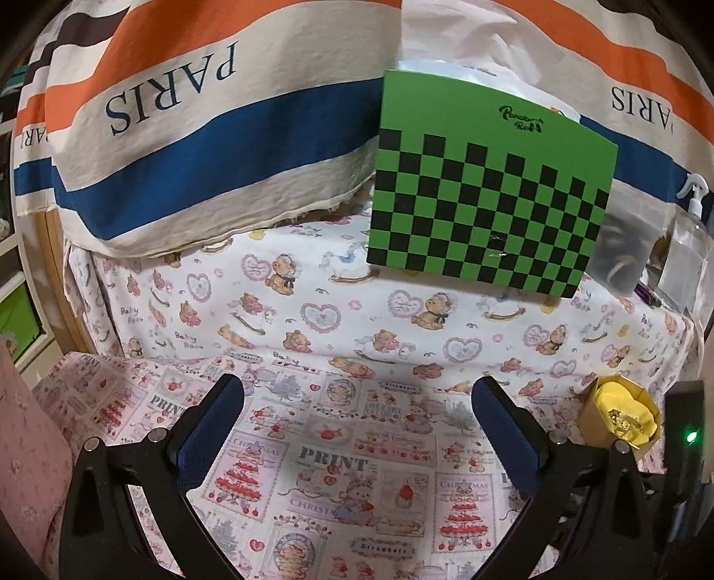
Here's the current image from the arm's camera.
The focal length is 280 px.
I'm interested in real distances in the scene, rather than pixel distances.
direct distance the spot at pixel 436,306–the spot at pixel 276,351 - 166 mm
direct distance the spot at pixel 271,118–the spot at pixel 234,308 - 180 mm
direct distance the spot at pixel 178,246–the spot at pixel 555,133 - 320 mm
less depth (the spot at pixel 276,351 vs the spot at pixel 271,118) - the spot at pixel 271,118
estimated depth of the spot at pixel 436,306 - 218 mm
range to the spot at pixel 555,133 - 114 mm
